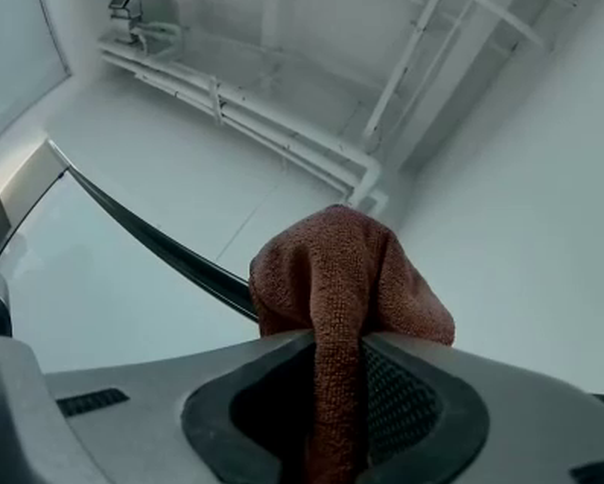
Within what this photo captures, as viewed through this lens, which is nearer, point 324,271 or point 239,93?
point 324,271

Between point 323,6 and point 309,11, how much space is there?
0.13 meters

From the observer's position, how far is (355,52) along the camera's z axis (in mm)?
1470

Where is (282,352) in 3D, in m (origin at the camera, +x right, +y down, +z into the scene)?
(-0.008, 0.042, 0.085)

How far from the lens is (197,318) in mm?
1348

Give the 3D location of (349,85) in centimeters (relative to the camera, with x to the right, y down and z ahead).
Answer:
(38.7, -139.6, 175.6)

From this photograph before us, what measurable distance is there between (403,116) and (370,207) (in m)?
0.74

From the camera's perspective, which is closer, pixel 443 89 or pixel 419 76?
pixel 443 89

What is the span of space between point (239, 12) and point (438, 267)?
9.022 ft

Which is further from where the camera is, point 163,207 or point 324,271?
point 163,207

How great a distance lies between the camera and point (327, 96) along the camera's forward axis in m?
1.94

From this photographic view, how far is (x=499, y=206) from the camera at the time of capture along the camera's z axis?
1.965ft

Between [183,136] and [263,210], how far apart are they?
1.05 meters

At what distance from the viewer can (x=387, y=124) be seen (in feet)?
5.73

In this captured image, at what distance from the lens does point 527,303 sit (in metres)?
0.37

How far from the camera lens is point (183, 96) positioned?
5.646ft

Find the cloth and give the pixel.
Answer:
(346, 285)

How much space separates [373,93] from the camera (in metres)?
1.69
